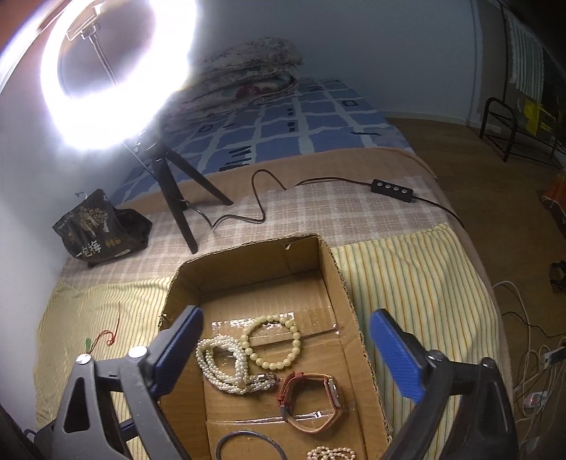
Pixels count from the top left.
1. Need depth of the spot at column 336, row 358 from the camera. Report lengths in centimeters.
Approx. 18.8 cm
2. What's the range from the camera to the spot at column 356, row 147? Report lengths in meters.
Approx. 0.444 m
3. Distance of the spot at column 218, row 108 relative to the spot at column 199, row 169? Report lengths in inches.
Approx. 20.9 in
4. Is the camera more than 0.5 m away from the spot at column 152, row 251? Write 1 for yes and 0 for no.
0
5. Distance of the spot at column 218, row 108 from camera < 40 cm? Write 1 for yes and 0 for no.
0
